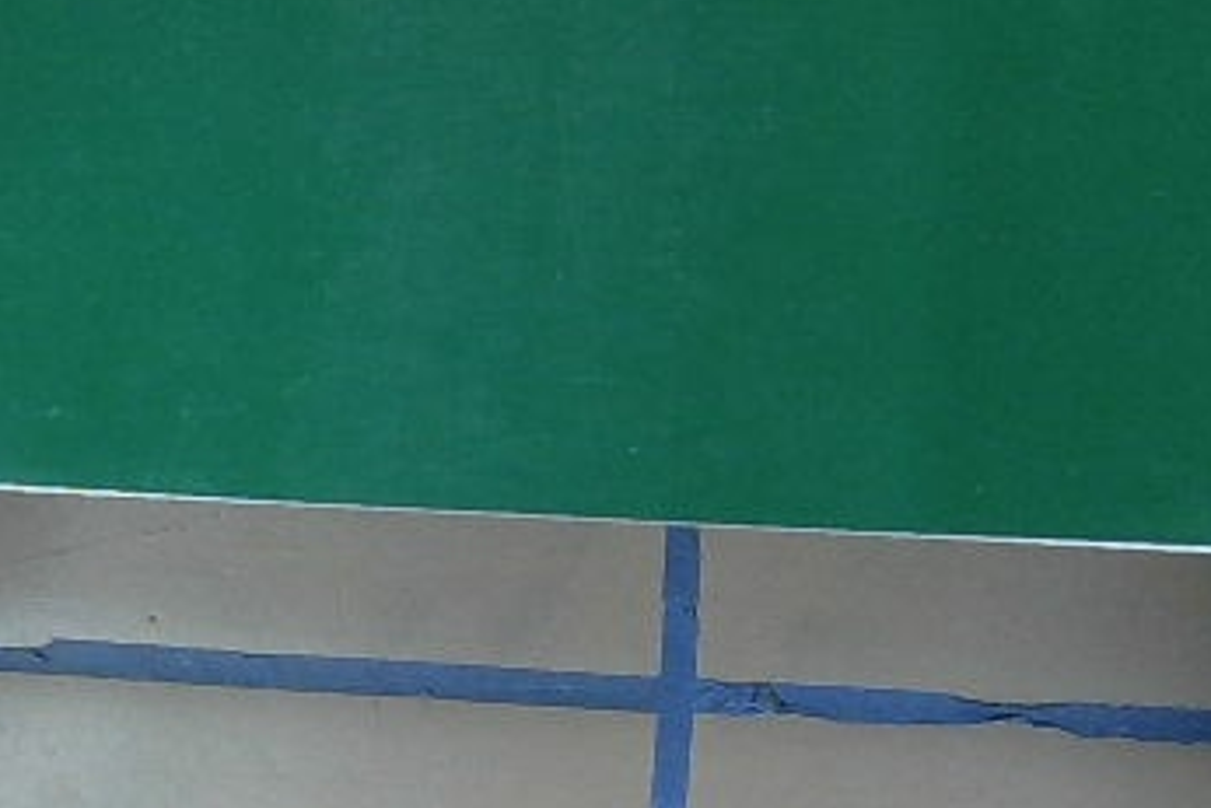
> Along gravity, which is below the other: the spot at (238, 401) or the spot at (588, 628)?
The spot at (588, 628)
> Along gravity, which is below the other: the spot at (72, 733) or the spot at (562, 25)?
The spot at (72, 733)
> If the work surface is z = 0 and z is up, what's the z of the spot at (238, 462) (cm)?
7.0 cm
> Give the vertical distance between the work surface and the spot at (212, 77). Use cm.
6.4 cm
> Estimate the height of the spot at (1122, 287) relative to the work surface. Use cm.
6.9 cm
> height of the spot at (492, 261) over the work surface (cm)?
6.7 cm
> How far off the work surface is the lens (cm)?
45.0 cm
